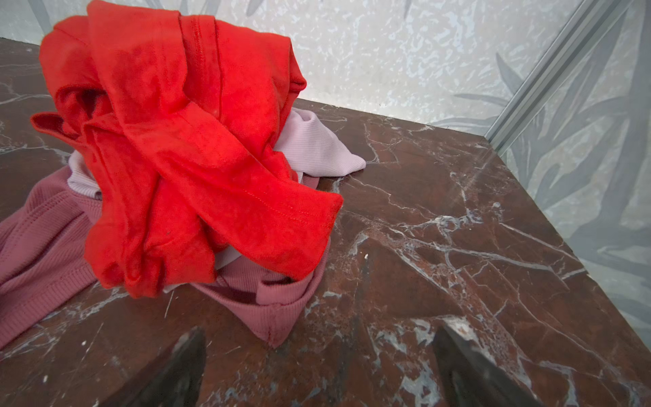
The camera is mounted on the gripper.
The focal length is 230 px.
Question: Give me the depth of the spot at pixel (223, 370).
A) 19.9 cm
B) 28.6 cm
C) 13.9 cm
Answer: C

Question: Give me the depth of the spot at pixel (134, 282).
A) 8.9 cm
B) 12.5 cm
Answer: B

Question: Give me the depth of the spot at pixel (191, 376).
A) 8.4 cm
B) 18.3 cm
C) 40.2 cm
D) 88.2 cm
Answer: A

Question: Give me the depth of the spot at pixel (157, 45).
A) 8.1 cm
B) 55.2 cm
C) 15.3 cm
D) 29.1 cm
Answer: C

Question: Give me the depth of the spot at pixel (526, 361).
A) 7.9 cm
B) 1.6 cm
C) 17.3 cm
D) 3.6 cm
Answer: C

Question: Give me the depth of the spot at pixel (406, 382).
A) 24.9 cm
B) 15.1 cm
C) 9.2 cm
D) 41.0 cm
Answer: B

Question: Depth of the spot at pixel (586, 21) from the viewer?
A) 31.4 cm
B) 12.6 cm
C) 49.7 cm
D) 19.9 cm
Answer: A

